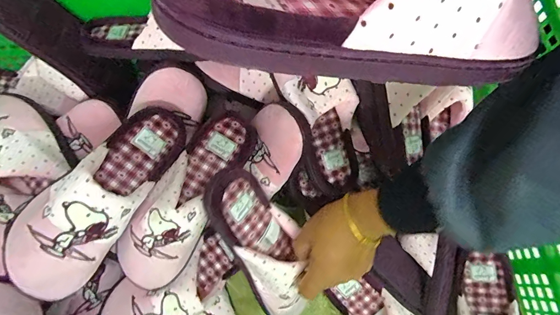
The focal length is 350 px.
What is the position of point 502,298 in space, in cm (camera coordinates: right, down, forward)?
(33.1, 21.1, 52.1)

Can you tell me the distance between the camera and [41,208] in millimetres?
356

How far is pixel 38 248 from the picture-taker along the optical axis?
353mm

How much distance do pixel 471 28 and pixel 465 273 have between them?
0.487m

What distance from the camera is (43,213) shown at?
35.2cm

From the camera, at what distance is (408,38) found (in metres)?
0.169

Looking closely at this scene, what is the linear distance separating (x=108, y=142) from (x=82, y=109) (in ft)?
0.394

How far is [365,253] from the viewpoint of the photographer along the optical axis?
380 millimetres

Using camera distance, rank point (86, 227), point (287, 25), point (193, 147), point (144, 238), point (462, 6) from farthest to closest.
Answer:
point (193, 147)
point (144, 238)
point (86, 227)
point (462, 6)
point (287, 25)

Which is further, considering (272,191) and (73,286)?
(272,191)

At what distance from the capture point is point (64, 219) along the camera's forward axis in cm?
35.0

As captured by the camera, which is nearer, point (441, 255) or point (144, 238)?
point (144, 238)

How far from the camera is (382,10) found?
155 millimetres

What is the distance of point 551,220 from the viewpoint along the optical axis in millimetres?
215

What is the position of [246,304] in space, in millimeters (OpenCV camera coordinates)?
(-54, 234, 560)

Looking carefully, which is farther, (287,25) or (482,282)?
(482,282)

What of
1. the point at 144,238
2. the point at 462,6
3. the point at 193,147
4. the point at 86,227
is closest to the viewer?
the point at 462,6

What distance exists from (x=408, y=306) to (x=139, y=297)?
0.380 m

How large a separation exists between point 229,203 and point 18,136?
10.96 inches

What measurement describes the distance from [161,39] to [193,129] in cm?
12.1

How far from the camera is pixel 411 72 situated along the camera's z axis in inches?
7.19

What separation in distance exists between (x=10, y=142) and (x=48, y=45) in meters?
0.130

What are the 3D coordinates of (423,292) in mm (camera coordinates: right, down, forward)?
(216, 204, 528)
